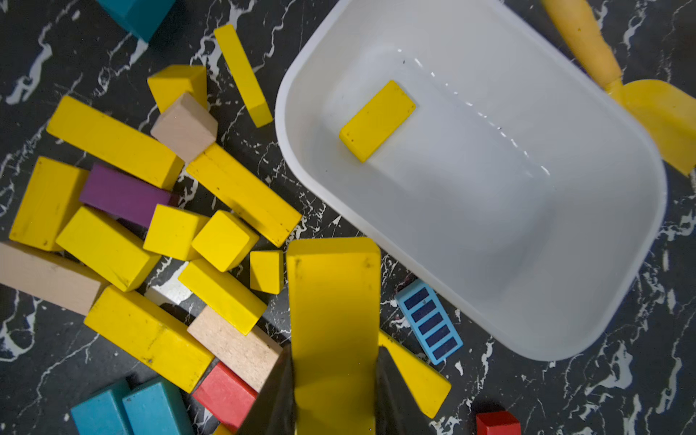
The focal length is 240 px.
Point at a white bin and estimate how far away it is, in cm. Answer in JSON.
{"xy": [489, 187], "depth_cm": 21.5}
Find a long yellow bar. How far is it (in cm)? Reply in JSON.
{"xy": [334, 294], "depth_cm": 7.1}
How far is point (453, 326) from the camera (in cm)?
19.5
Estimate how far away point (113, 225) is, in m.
0.181
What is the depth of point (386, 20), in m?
0.181
